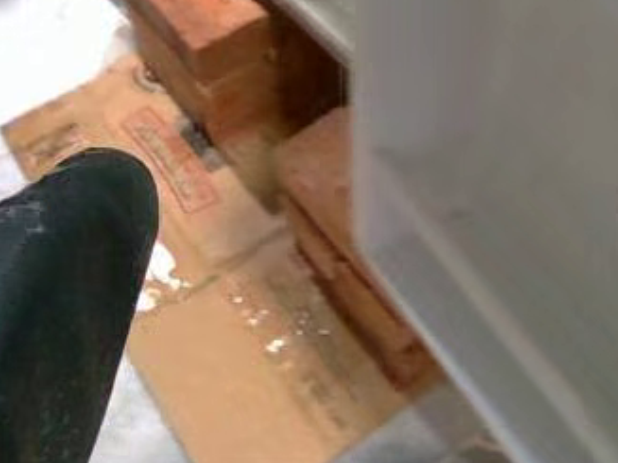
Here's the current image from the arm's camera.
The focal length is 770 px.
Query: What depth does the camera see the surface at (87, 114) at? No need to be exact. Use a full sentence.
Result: Seen from the camera, the surface at (87, 114) lies at a depth of 101 cm.
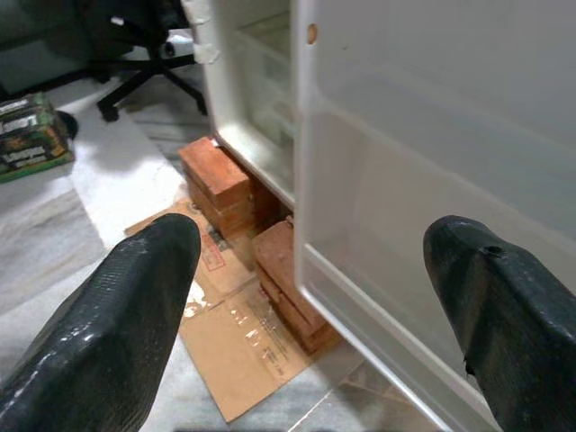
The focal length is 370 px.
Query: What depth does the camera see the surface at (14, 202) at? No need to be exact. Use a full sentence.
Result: Seen from the camera, the surface at (14, 202) lies at a depth of 110 cm.
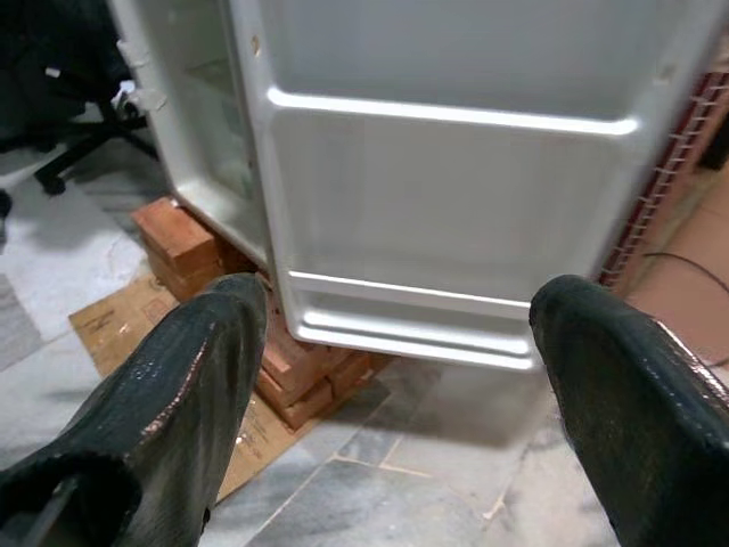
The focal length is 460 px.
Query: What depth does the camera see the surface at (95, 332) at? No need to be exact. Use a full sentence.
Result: Seen from the camera, the surface at (95, 332) lies at a depth of 101 cm.
